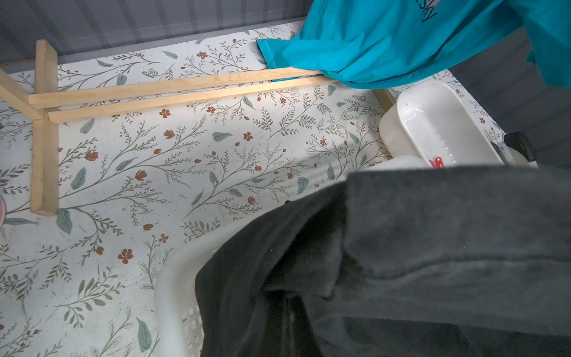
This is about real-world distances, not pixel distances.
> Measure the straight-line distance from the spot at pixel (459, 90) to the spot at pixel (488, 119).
About 0.098 m.
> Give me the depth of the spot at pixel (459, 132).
About 0.396 m.
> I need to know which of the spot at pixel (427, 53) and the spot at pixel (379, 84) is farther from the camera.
The spot at pixel (379, 84).
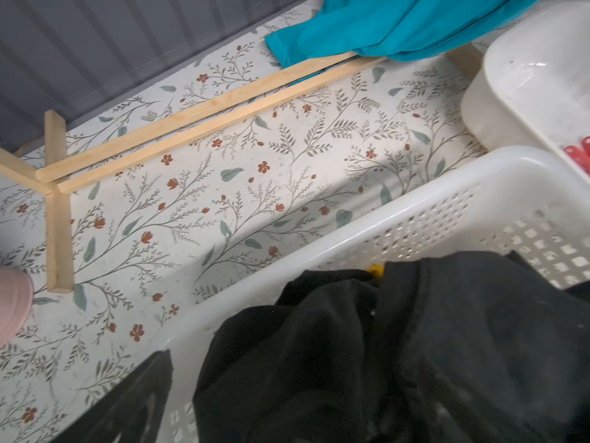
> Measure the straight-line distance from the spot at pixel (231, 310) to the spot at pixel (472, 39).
About 0.340 m.
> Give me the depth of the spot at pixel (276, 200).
About 0.319 m.
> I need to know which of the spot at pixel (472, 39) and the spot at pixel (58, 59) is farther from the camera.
The spot at pixel (58, 59).
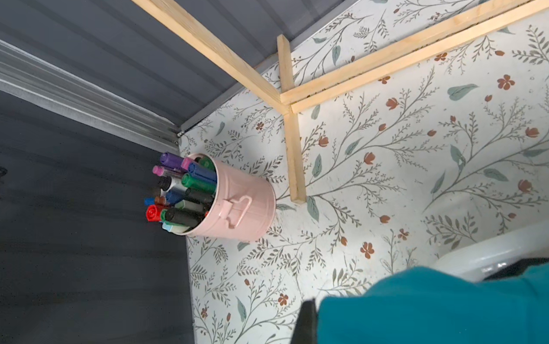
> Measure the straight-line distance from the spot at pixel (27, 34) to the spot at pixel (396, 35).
About 0.500 m.
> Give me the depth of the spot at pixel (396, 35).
About 0.375 m.
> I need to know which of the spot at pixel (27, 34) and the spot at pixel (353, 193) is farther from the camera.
The spot at pixel (27, 34).
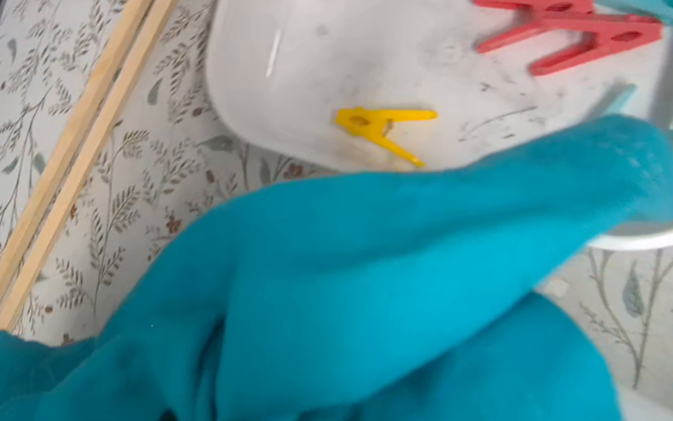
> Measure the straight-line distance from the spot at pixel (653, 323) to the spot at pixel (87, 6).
About 0.460 m.
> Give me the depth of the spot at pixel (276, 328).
About 0.089 m.
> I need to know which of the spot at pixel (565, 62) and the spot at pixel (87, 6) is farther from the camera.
The spot at pixel (87, 6).
